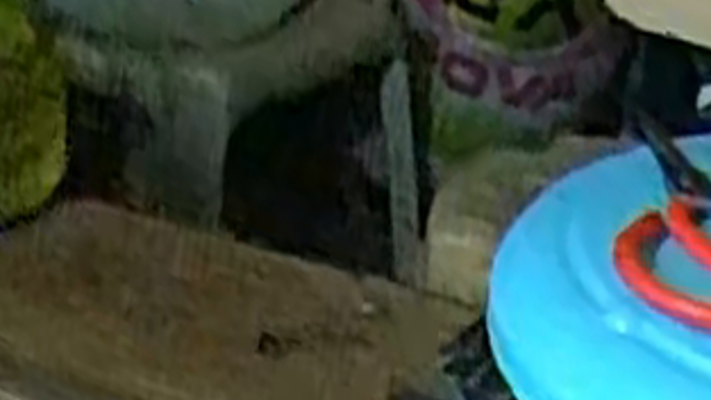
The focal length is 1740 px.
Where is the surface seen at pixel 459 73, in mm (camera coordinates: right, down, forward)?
(136, -164, 2260)

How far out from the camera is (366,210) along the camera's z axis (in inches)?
83.01

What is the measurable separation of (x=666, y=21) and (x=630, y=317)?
0.279 meters

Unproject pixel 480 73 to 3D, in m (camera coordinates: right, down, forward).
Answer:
(0.163, -0.164, 2.263)

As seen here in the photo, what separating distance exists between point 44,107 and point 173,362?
299 mm

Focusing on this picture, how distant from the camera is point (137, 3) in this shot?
2425 mm

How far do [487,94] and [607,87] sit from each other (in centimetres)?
17.4

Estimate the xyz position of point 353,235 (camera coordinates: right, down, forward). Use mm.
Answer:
(-3, 42, 2100)

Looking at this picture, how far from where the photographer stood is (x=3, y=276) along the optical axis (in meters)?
1.187

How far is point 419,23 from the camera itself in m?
2.229

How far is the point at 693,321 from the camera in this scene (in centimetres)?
65.8

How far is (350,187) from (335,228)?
0.056 metres

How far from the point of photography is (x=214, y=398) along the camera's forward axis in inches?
41.68

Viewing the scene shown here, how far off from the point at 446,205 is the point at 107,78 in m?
0.618

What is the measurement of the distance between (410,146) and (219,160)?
0.337 m

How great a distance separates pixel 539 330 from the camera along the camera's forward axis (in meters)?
0.704

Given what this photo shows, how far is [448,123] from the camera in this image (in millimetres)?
2274

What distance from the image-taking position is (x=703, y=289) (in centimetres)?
67.3
